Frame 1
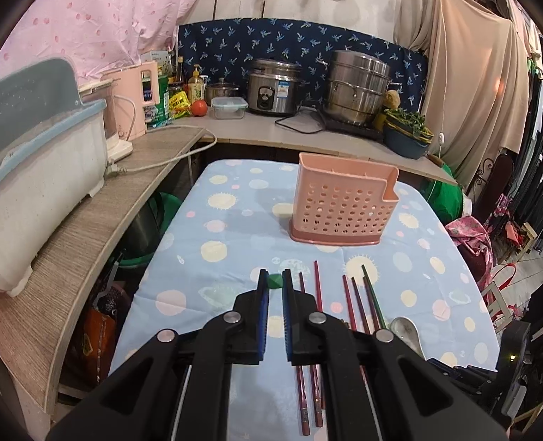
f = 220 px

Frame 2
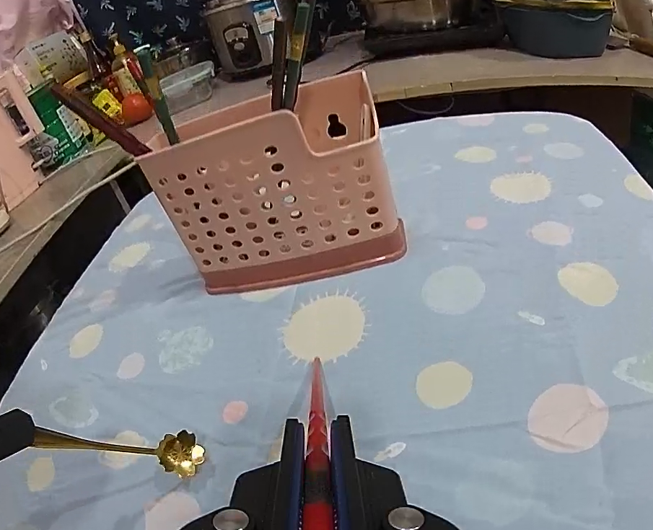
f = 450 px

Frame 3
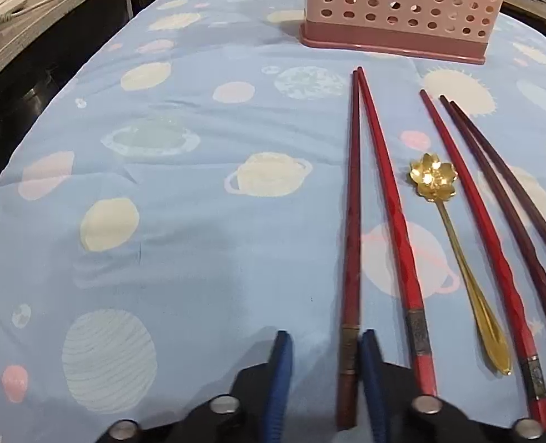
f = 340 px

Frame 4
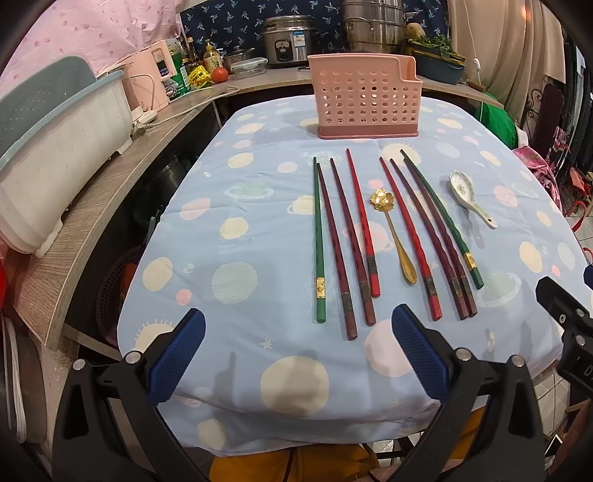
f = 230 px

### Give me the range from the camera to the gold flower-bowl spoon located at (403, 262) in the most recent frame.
19.6 centimetres

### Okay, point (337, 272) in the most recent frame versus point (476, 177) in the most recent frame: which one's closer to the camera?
point (337, 272) in the most recent frame

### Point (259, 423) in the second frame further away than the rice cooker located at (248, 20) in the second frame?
nope

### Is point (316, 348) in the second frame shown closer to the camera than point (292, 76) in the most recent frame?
yep

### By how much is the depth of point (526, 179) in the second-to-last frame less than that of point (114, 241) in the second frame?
40.5 centimetres

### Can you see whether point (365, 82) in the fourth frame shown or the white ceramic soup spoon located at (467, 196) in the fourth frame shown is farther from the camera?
point (365, 82) in the fourth frame shown

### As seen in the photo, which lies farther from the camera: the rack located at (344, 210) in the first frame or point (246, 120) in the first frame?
point (246, 120) in the first frame

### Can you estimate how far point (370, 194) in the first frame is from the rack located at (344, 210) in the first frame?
5.0 centimetres

